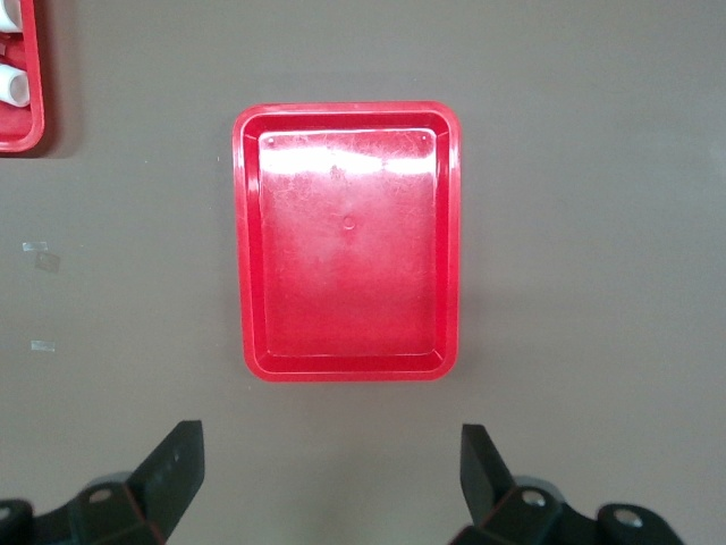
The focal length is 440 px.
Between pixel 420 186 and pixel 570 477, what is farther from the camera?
pixel 570 477

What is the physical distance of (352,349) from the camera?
0.572 m

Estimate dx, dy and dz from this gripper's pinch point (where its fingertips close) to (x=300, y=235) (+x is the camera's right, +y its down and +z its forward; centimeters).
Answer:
(-7.2, -10.8, 38.7)

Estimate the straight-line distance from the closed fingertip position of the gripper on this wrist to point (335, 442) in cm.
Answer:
46.0

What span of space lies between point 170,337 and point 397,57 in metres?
0.454

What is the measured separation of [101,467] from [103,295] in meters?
0.242

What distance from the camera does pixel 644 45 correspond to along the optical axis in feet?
1.695

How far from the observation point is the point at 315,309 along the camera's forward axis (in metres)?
0.565

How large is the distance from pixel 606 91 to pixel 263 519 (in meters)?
0.714

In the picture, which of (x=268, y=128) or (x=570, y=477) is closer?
(x=268, y=128)

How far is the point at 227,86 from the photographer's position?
20.78 inches

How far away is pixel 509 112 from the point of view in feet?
1.736

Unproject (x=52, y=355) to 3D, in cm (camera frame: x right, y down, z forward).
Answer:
(-41.6, 10.8, 57.8)

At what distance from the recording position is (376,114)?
0.503 metres

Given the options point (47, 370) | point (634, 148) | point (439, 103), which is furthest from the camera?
point (47, 370)

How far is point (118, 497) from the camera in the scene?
10.7 cm

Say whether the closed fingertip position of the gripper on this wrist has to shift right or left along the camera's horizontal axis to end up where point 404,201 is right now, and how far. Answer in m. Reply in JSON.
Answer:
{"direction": "right", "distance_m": 0.058}

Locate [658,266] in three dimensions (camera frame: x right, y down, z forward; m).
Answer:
(0.372, -0.010, 0.554)

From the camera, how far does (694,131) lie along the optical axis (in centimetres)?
53.0

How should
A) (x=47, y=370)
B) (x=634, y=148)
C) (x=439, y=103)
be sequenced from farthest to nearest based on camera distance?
(x=47, y=370) → (x=634, y=148) → (x=439, y=103)

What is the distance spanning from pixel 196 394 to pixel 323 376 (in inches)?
7.09

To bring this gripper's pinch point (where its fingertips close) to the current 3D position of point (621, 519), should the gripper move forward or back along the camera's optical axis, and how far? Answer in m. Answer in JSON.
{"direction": "back", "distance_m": 0.068}

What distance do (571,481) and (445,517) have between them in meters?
0.179

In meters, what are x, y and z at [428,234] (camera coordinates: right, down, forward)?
(0.078, -0.050, 0.550)

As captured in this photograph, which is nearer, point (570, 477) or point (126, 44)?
point (126, 44)

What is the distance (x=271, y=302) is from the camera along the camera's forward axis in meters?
0.564

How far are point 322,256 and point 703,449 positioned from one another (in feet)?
1.880
